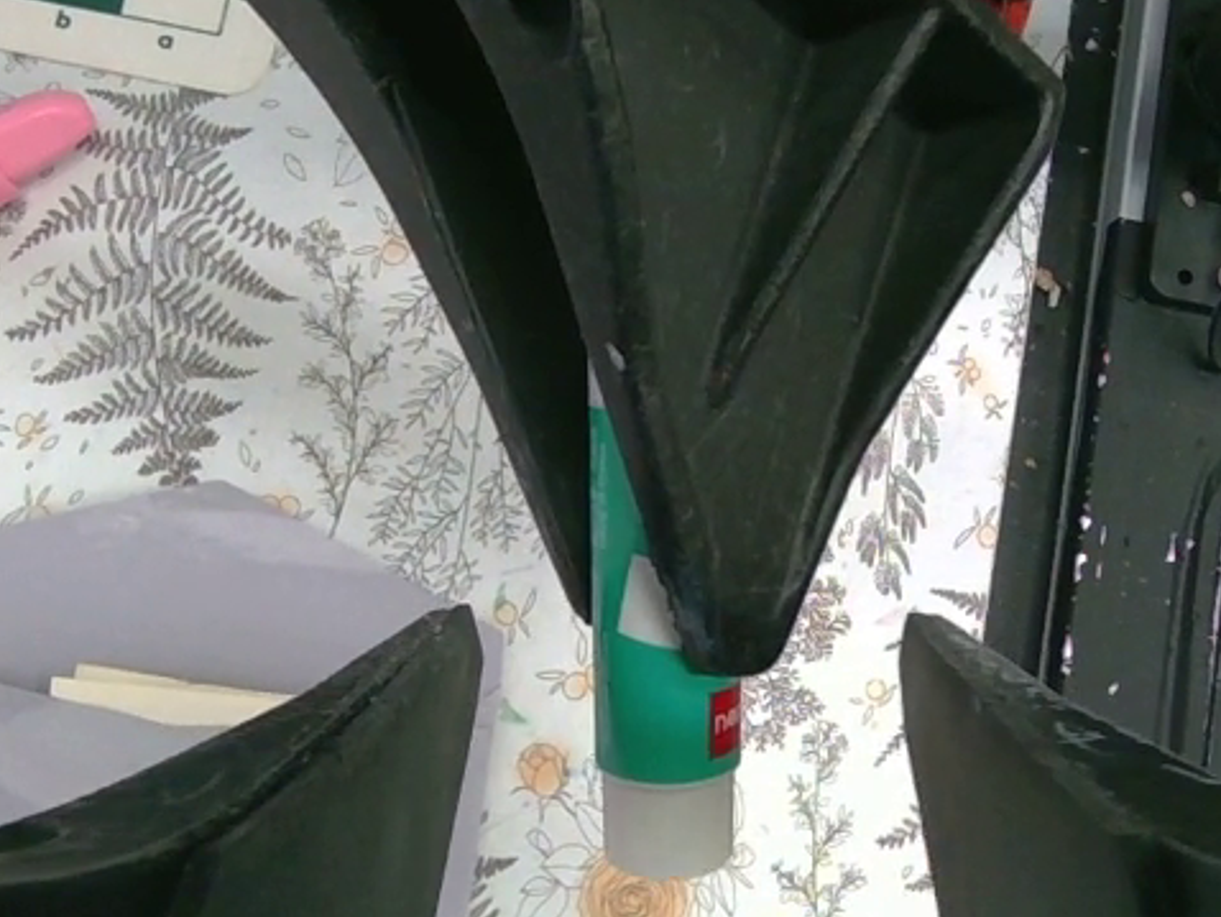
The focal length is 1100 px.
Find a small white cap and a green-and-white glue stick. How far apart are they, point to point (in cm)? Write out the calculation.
Small white cap: pixel (670, 821), depth ≈ 13.8 cm
Green-and-white glue stick: pixel (670, 711), depth ≈ 13.5 cm
Difference across the image ≈ 1.4 cm
Depth difference = 13.8 − 13.5 = 0.3 cm
Total distance = √(difference across the image² + depth difference²) = √(1.4² + 0.3²) = 1.4 cm
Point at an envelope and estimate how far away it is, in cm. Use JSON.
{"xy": [174, 583], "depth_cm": 38.9}
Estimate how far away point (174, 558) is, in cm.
38.9
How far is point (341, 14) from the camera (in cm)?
11.8
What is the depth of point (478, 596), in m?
0.401
